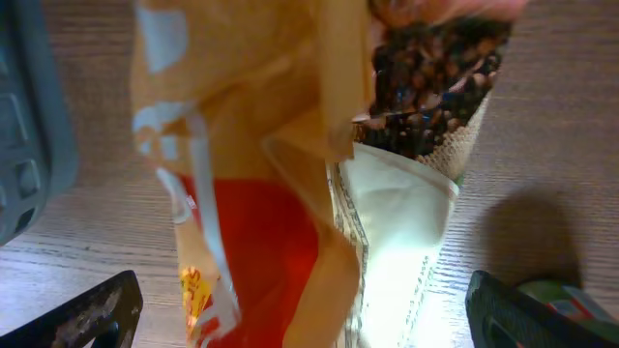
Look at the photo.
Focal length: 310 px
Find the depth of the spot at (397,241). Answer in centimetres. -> 9.7 cm
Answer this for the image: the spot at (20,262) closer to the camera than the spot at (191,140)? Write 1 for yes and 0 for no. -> 0
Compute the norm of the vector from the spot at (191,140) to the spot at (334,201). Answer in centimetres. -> 3.9 cm
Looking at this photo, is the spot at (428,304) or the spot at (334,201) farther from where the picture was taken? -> the spot at (428,304)
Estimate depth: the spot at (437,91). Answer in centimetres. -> 7.9 cm
